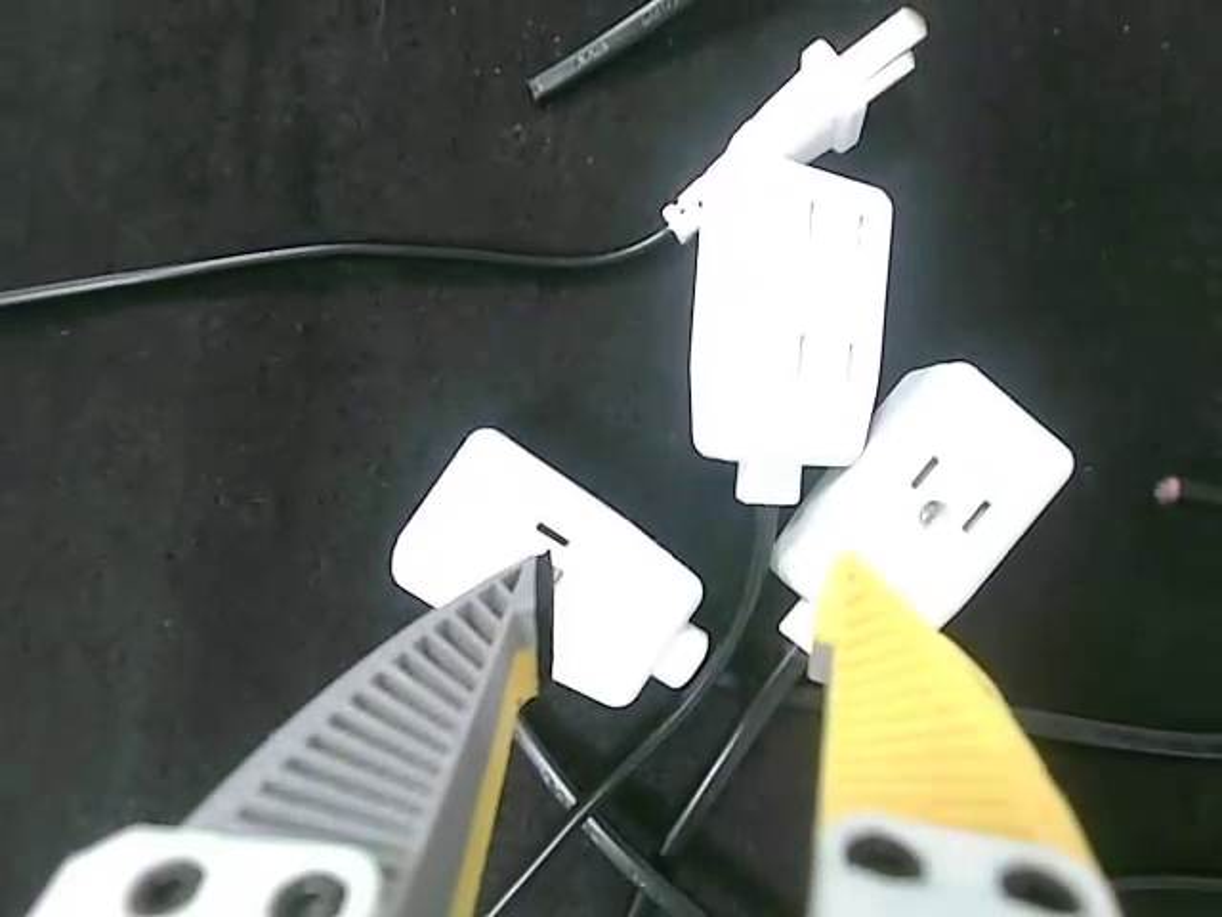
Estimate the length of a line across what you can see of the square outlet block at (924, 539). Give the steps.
Physical size: about 3.0 cm
Endpoints: (843, 472), (980, 586)
Size in pixels = sqrt((980 - 843)^2 + (586 - 472)^2) = 178 px
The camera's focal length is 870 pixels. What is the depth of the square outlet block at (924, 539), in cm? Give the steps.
Depth = focal length * physical size / size in pixels = 870 * 3.0 / 178 = 14.7 cm
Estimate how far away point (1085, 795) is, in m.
0.17
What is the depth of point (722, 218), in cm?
14.5
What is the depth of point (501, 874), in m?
0.16
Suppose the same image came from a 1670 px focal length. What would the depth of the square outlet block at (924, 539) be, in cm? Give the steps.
Depth = focal length * physical size / size in pixels = 1670 * 3.0 / 178 = 28.1 cm
